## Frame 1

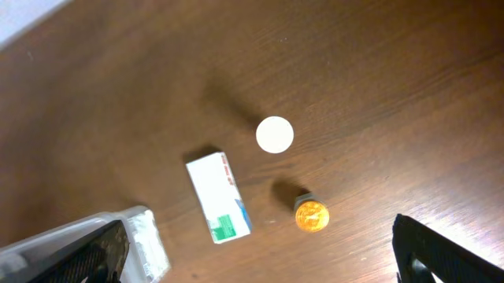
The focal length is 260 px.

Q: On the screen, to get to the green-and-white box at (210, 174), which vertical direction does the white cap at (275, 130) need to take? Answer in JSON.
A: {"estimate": "down"}
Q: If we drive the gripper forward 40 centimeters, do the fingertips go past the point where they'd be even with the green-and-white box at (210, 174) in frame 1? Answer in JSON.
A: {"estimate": true}
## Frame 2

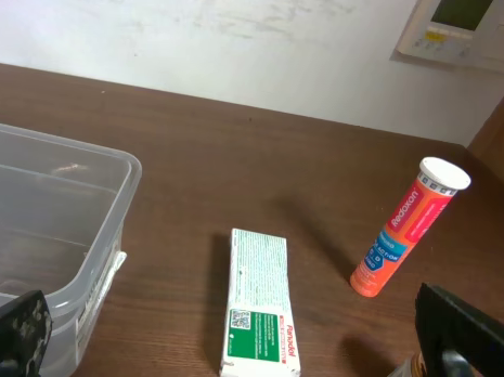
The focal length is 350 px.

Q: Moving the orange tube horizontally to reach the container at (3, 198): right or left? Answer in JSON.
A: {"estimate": "left"}
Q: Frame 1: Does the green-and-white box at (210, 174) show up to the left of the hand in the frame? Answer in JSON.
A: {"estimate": true}
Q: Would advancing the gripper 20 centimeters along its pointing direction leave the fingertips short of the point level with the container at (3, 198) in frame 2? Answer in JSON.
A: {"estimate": false}
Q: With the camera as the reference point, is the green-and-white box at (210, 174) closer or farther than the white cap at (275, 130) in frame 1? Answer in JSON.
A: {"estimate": "farther"}
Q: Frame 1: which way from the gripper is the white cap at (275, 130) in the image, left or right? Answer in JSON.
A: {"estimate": "right"}
